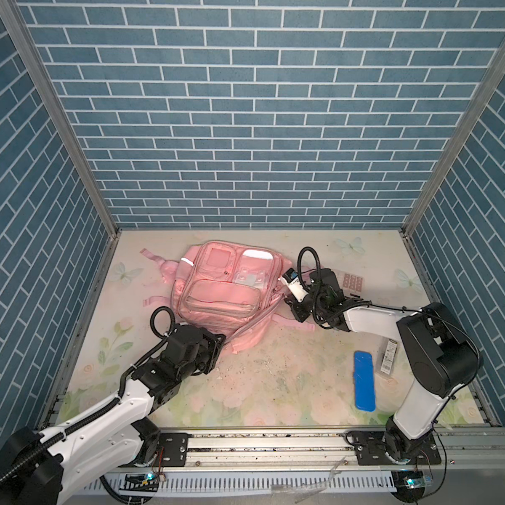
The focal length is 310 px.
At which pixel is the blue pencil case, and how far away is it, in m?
(364, 384), 0.854 m
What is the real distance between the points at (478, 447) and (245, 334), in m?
0.645
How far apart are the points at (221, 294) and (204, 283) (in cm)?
8.0
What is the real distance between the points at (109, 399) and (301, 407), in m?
0.501
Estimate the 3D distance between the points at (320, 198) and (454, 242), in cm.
45.8
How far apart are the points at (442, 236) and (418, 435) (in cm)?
69.2
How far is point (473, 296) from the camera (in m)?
0.914
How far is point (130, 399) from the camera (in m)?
0.549
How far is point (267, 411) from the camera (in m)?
0.815
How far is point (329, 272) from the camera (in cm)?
77.6
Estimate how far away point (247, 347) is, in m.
0.854
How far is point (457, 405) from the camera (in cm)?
82.9
